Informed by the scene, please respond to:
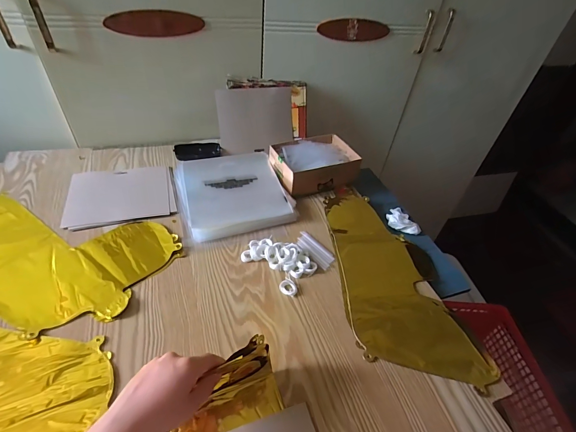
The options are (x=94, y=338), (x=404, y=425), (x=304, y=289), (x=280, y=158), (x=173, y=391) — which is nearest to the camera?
(x=173, y=391)

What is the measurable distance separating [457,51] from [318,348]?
1054 mm

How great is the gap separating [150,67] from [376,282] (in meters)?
0.697

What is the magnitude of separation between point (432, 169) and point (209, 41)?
1.017 meters

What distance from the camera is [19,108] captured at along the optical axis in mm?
985

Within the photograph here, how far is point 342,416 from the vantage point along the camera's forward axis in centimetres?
40.5

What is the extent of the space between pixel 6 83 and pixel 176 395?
3.724 feet

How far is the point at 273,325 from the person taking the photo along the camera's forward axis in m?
0.488

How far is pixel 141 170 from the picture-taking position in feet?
2.437

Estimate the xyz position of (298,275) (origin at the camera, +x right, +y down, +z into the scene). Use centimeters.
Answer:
(1.8, 10.7, 55.5)

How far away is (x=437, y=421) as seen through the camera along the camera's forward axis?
411 millimetres

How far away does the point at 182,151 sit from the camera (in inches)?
30.65

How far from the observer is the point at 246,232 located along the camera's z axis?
2.058 ft

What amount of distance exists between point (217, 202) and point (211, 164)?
13.3 centimetres

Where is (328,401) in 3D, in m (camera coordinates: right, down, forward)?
(0.053, 0.248, 0.416)

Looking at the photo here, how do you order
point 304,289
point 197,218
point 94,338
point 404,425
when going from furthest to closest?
point 197,218
point 304,289
point 94,338
point 404,425

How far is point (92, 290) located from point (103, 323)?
66 millimetres

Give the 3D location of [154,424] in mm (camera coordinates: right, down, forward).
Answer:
(-121, 188, 283)

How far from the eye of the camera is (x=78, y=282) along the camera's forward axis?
50.8cm

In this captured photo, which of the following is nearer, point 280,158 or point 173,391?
point 173,391

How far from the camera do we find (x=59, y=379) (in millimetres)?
408

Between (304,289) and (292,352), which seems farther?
(304,289)
